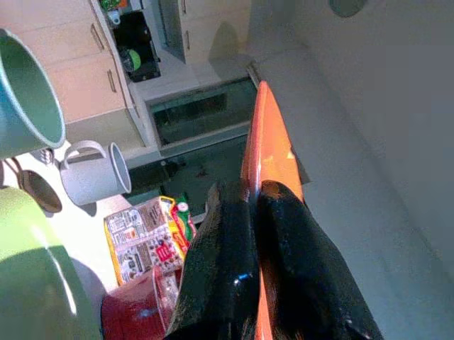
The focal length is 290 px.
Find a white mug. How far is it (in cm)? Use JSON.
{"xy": [92, 178], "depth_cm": 41.5}
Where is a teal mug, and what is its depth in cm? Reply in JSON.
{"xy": [40, 106], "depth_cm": 24.6}
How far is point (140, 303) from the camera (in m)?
0.379
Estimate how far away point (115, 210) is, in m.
0.634
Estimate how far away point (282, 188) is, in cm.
8.6
